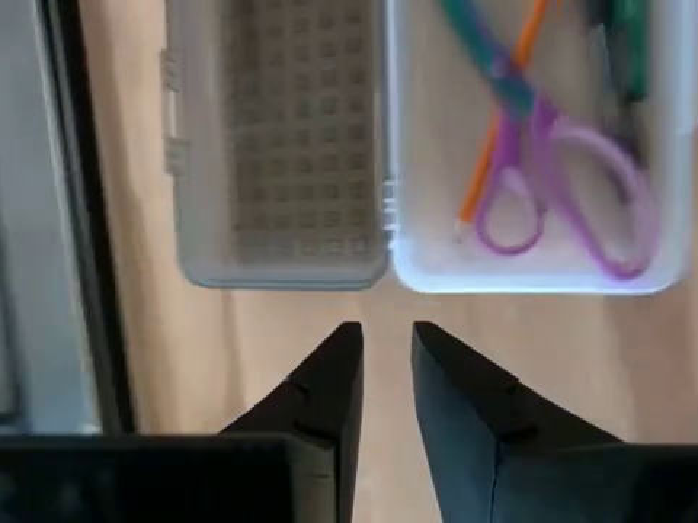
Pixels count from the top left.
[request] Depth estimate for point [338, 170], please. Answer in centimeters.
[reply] Approximately 29.2 centimeters.
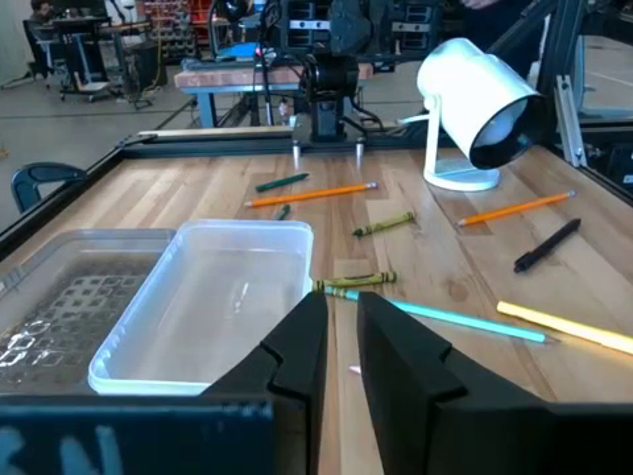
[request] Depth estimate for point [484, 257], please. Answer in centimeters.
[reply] Approximately 42.9 centimeters.
